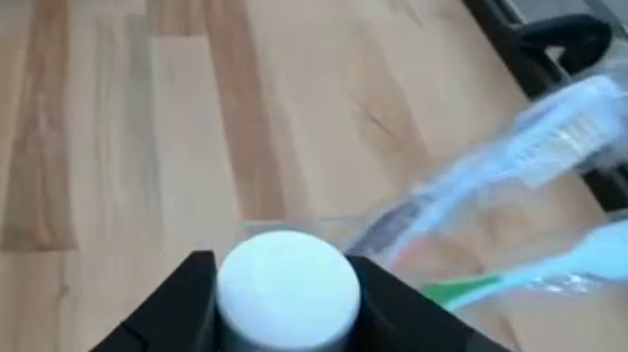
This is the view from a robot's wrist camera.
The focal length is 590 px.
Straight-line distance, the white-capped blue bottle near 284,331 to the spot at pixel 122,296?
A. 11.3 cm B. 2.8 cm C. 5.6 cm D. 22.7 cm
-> D
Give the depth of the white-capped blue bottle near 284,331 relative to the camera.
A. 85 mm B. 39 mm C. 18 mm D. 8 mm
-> A
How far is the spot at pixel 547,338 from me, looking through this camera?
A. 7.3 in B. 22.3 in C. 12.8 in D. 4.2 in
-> C
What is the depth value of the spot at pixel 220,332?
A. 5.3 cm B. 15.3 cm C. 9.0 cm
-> C
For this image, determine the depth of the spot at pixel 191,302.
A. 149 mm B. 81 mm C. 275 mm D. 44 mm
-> B
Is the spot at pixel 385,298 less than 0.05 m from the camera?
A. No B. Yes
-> A
